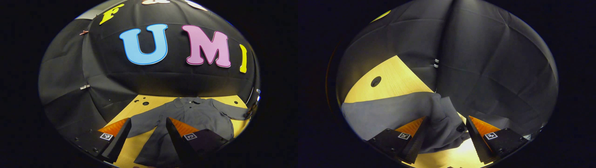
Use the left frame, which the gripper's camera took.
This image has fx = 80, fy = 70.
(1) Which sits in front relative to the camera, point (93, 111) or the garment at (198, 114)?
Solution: the garment at (198, 114)
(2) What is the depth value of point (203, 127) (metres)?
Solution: ~0.251 m
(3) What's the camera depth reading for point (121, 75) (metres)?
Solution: ~0.595 m
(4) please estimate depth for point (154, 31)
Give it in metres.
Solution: ~0.337 m
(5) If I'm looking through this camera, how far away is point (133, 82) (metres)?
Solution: ~0.613 m
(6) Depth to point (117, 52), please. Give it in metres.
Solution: ~0.487 m
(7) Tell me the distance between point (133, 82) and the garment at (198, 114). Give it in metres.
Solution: ~0.552 m
